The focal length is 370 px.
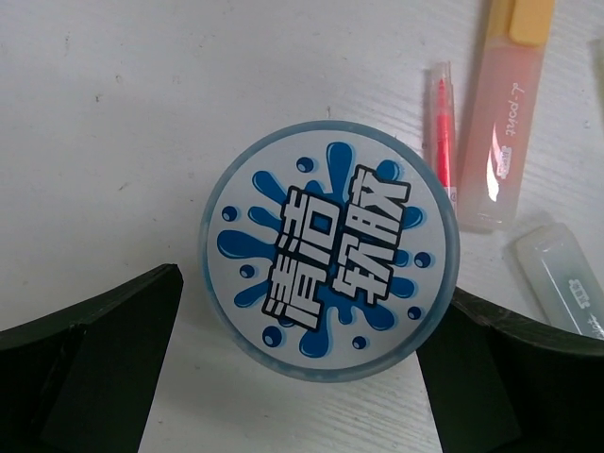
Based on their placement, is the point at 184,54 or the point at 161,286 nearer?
the point at 161,286

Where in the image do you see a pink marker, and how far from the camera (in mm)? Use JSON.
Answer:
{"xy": [505, 113], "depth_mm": 147}

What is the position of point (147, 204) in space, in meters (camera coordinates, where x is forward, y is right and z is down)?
(0.155, -0.066, -0.012)

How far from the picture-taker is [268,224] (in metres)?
0.088

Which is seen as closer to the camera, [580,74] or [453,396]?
[453,396]

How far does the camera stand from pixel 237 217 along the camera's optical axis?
0.286ft

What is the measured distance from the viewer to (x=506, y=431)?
7.6cm

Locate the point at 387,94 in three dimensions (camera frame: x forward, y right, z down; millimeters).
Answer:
(156, 35, -58)

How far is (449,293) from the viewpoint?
3.51 inches

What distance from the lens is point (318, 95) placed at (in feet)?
0.510

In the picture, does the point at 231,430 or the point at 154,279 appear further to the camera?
the point at 231,430

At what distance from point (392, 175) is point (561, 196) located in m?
0.115

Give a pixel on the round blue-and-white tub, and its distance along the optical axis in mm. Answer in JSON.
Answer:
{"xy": [330, 250], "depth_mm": 88}

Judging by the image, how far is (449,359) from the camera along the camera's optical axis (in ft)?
0.341

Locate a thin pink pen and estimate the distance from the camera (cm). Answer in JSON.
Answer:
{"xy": [442, 123], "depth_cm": 15.4}

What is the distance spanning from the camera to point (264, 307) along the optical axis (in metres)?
0.088

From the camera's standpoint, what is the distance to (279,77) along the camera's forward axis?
0.155 metres

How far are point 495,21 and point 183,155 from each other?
5.48 inches

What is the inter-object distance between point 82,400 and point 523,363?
95 millimetres

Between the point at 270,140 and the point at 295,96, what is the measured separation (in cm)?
7.7
